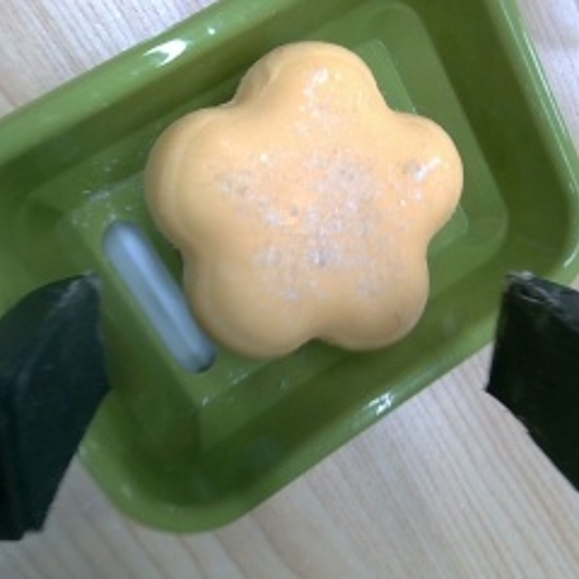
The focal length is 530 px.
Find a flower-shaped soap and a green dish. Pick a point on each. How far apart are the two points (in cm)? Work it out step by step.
Flower-shaped soap: at (302, 179), depth ≈ 7.6 cm
Green dish: at (203, 440), depth ≈ 11.9 cm
Gap in the image plane ≈ 5.4 cm
Depth gap = 11.9 − 7.6 = 4.3 cm
Straight-line distance = √(gap in the image plane² + depth gap²) = √(5.4² + 4.3²) = 6.9 cm
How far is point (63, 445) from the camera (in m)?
0.07
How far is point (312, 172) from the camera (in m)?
0.08
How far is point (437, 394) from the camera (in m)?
0.16
